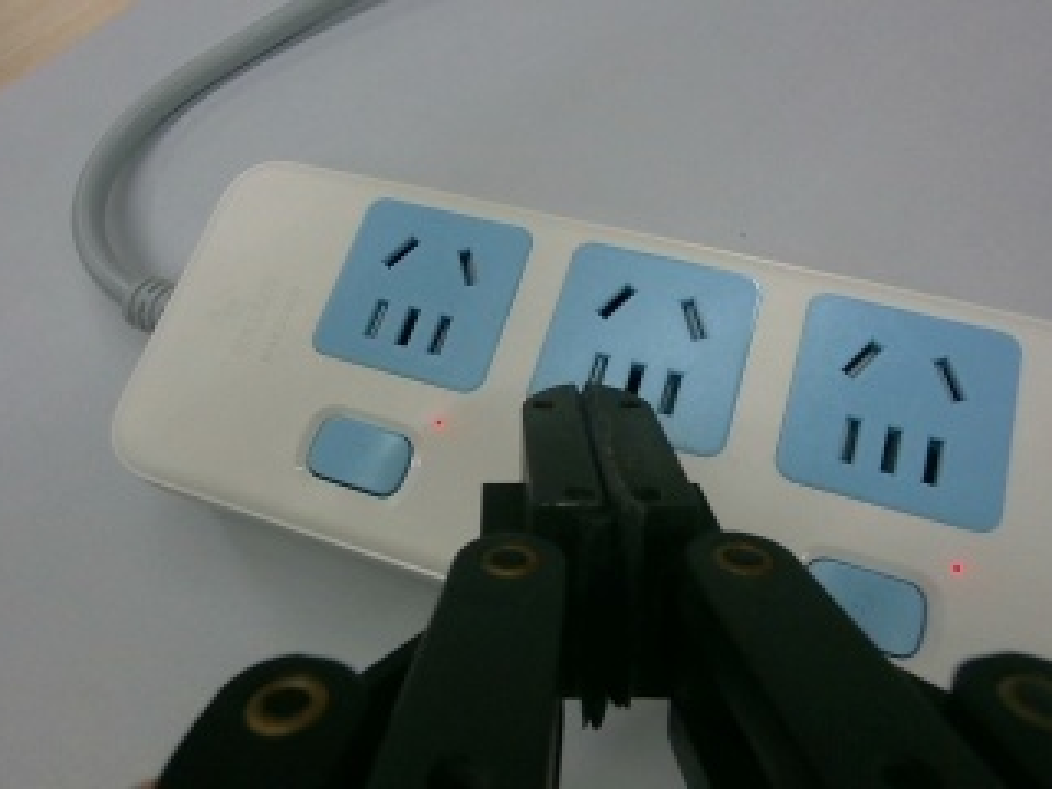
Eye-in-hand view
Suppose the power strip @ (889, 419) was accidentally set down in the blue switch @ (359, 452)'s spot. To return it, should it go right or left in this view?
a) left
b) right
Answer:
b) right
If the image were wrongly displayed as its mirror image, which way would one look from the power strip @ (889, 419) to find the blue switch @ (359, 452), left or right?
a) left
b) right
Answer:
b) right
